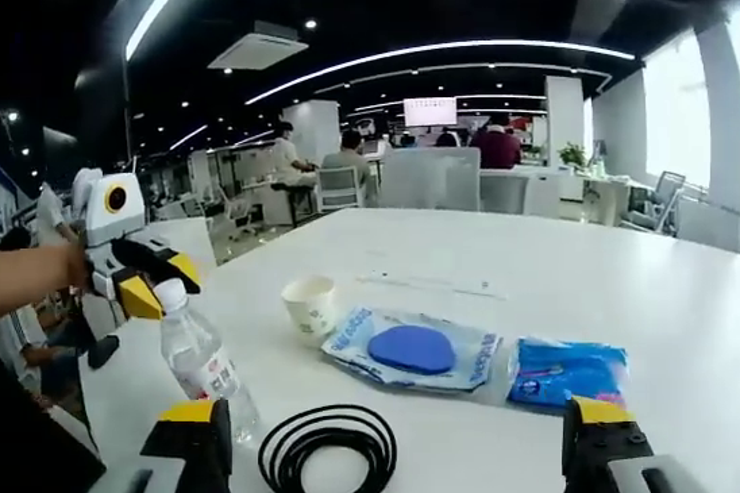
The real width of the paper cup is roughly 6.8 centimeters.
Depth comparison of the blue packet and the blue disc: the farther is the blue disc.
